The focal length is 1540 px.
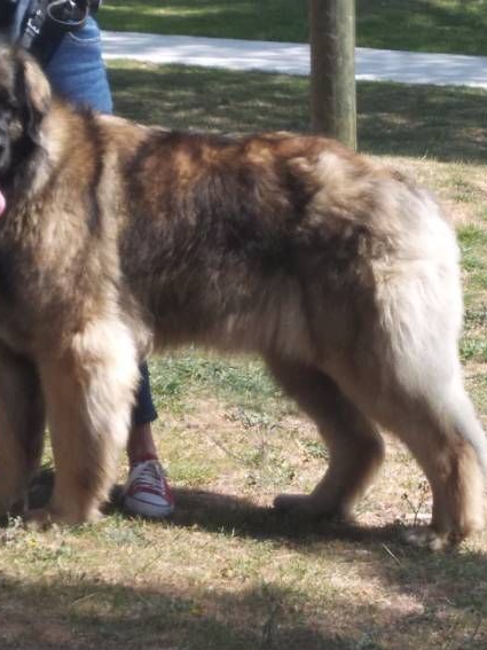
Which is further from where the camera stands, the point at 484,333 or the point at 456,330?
the point at 484,333

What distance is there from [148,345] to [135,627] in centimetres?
111

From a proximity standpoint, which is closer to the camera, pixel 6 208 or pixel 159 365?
pixel 6 208

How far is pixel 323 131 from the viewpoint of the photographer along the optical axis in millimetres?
7848

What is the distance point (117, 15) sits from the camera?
722 inches

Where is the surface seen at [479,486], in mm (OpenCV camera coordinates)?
(766, 524, 5011)

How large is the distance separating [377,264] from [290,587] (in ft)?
3.31

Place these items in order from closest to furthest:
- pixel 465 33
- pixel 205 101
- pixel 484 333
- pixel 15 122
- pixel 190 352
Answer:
pixel 15 122
pixel 190 352
pixel 484 333
pixel 205 101
pixel 465 33

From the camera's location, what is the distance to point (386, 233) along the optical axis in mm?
4709

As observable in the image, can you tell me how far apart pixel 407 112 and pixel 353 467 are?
24.9 feet

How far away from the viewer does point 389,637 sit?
13.7ft

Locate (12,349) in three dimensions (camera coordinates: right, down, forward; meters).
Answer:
(-0.74, 0.08, 4.93)

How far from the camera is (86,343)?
15.7ft

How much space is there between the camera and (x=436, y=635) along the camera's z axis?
13.8ft

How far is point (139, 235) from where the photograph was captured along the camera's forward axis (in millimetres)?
4851

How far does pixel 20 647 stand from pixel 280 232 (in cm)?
154

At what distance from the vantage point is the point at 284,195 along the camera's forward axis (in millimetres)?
4779

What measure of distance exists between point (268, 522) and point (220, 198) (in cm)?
120

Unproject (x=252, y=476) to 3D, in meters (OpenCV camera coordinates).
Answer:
(0.03, 0.57, 5.77)

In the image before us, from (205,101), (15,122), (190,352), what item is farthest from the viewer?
(205,101)

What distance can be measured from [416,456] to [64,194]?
4.60 feet

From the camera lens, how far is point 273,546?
16.4 ft
